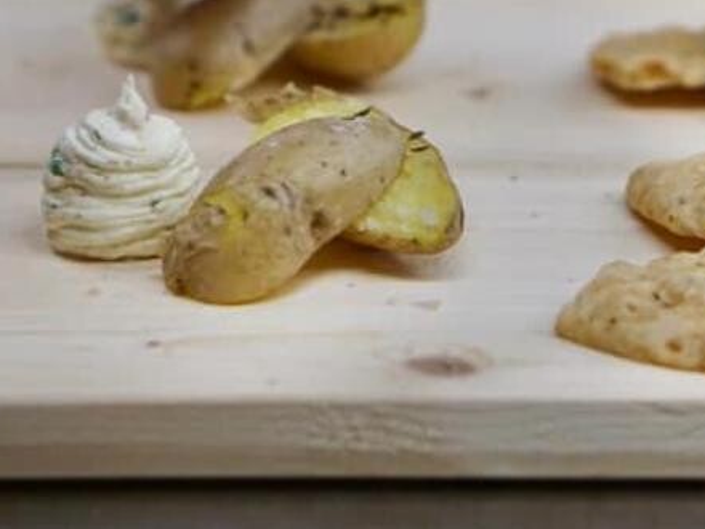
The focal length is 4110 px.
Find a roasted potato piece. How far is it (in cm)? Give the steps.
Location: (281, 205)
Opposite edges: (169, 287), (396, 124)
Span in the image = √((396 - 169)² + (287 - 124)²) = 279 px
Actual span ≈ 6.5 cm
Distance from the camera = focal length × actual span / span in the image = 4110 × 6.5 / 279 = 95.8 cm
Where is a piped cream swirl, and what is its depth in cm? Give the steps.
Location: (119, 181)
Opposite edges: (69, 254), (162, 116)
Span in the image = √((162 - 69)² + (254 - 116)²) = 166 px
Actual span ≈ 4.0 cm
Distance from the camera = focal length × actual span / span in the image = 4110 × 4.0 / 166 = 99.0 cm
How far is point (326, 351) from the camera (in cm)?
91.8
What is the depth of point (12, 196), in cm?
101.8
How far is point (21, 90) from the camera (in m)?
1.099
